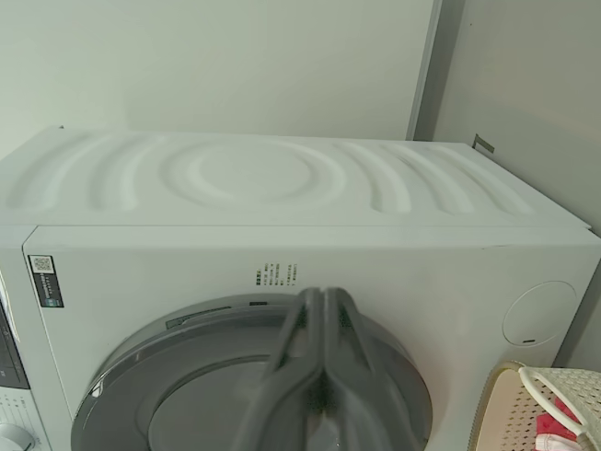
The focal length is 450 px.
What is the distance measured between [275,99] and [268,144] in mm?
237

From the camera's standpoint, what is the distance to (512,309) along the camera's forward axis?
529mm

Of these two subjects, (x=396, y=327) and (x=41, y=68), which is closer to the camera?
(x=396, y=327)

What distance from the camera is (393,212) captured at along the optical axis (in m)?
0.577

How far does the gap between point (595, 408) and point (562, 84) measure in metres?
0.479

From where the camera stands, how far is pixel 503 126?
0.841 meters

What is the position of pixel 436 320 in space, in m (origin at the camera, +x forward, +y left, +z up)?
(0.525, -0.163, -0.114)

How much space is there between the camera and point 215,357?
50.4 cm

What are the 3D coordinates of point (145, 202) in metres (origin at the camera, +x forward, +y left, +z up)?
(0.537, 0.181, 0.026)

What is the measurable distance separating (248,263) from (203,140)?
0.386 m

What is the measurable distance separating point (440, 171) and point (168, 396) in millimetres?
523

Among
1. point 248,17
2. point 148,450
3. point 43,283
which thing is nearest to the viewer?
point 43,283

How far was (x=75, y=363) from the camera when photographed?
1.696ft

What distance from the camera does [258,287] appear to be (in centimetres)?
49.1

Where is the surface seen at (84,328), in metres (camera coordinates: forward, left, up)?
(0.500, 0.246, -0.116)

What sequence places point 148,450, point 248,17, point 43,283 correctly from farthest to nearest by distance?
point 248,17 > point 148,450 > point 43,283

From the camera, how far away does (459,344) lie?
543 millimetres

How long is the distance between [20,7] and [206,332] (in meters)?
0.881

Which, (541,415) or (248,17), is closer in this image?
(541,415)

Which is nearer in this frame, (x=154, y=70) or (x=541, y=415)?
(x=541, y=415)

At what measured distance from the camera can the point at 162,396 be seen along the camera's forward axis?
20.80 inches

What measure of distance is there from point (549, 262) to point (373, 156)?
1.220ft

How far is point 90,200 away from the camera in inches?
21.64
